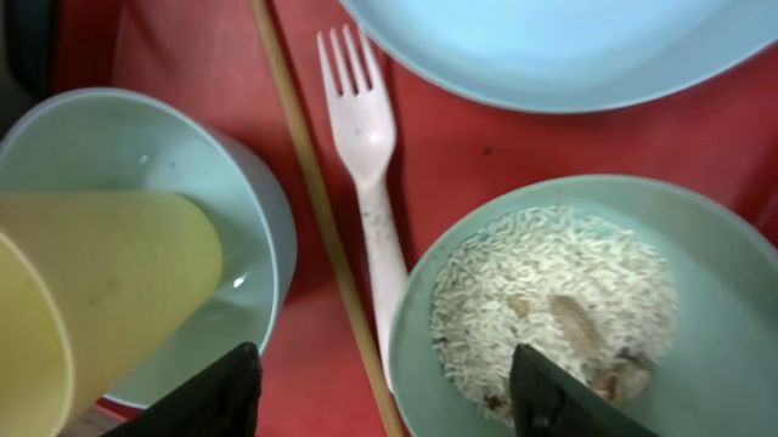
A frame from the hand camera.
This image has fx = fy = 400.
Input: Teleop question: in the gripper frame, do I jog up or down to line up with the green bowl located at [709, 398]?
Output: down
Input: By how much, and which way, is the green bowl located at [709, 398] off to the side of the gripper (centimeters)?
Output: right: 11.8
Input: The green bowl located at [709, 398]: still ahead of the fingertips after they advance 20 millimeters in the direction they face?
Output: Yes.
